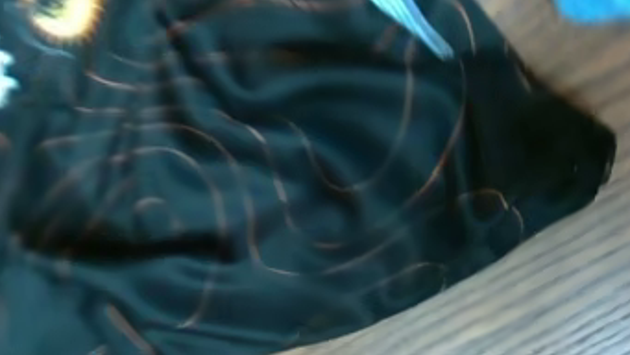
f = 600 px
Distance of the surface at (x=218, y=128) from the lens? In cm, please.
23.7 cm

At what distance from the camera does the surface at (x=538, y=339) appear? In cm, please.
23.4 cm

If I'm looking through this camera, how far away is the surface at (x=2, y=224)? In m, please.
0.265 m

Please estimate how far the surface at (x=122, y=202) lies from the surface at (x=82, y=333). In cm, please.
6.8 cm

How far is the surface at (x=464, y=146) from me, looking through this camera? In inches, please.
8.7 in

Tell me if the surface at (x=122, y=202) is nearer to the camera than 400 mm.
yes

